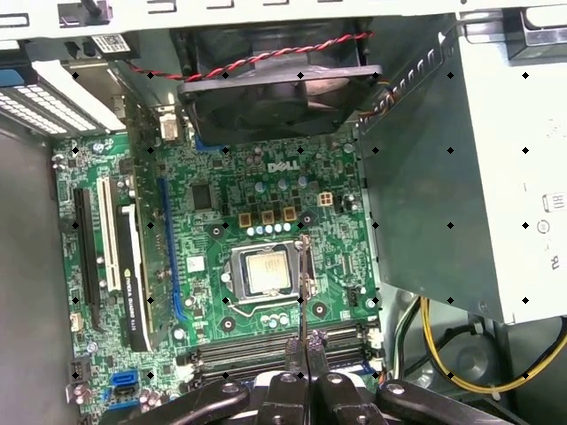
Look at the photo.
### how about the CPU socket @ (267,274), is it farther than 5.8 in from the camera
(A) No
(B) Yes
(B)

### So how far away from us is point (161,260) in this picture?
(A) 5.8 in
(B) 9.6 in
(B)

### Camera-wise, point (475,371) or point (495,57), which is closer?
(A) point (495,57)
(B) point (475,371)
(A)

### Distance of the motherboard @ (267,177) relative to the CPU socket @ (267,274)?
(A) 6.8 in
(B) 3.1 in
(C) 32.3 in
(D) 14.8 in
(B)

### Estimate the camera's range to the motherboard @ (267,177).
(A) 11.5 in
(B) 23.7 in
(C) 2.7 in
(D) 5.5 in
(A)

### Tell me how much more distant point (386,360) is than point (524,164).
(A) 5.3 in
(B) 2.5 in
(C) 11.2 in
(A)

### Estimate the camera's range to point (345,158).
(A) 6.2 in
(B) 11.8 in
(B)

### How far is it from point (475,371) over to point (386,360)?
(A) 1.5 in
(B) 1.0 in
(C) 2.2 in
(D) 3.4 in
(D)

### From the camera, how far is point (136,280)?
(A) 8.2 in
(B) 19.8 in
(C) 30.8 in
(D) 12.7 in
(A)

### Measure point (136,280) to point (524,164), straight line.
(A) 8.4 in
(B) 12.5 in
(A)

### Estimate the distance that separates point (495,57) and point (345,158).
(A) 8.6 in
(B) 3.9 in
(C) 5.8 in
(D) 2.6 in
(C)

